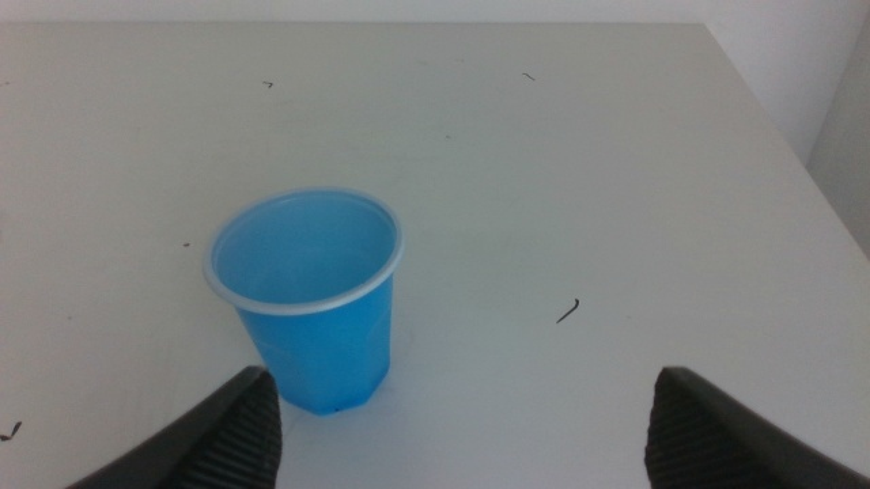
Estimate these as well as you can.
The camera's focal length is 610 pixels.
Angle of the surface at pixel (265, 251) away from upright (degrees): 8
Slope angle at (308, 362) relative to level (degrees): 80
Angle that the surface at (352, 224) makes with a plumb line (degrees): 16
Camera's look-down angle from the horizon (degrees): 40
